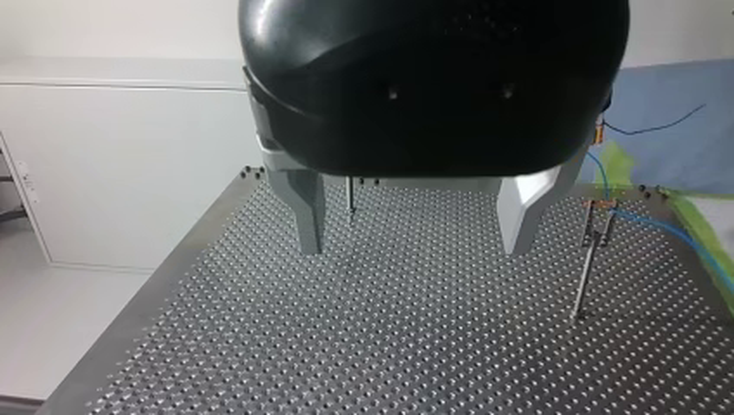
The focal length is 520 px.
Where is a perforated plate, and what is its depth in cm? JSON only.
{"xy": [411, 324], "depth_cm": 67.1}
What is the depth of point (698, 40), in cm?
143.4
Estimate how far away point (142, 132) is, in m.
1.609
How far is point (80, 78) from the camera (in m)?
1.564
